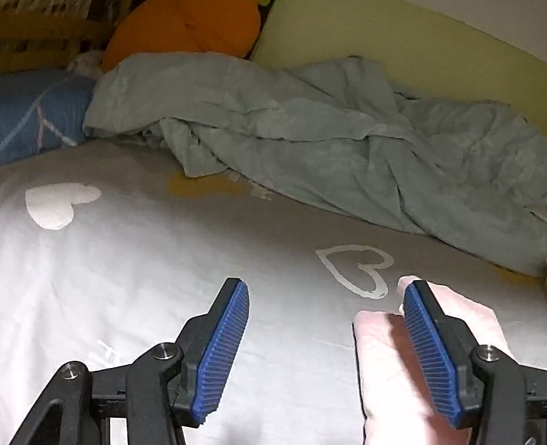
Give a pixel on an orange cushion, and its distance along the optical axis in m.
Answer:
(194, 13), 0.808 m

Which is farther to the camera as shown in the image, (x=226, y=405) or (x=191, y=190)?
(x=191, y=190)

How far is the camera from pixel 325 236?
20.16 inches

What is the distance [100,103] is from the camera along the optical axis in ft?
1.90

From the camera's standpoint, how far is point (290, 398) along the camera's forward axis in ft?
0.78

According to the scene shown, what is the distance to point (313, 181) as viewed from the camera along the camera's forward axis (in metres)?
0.62

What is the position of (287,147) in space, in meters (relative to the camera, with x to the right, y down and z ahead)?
(0.026, -0.147, 0.657)

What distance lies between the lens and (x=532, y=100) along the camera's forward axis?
2.950 feet

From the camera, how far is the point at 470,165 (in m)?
0.74

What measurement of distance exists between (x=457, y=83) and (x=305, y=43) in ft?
1.72

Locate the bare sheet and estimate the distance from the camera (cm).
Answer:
(106, 272), 30.8 cm

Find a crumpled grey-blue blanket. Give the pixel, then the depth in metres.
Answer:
[381, 156], 0.622 metres

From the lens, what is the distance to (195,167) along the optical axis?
22.95 inches

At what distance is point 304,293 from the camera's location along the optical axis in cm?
36.7

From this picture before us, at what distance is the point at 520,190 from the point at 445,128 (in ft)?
0.91

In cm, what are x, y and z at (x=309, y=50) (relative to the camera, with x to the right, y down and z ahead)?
(10.1, -54.5, 97.5)

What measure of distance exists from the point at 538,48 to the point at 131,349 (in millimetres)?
1406

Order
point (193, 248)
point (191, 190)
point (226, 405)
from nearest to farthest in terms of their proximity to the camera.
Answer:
point (226, 405) < point (193, 248) < point (191, 190)

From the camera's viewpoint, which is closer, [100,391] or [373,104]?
[100,391]

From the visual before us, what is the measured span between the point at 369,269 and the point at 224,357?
0.39 meters
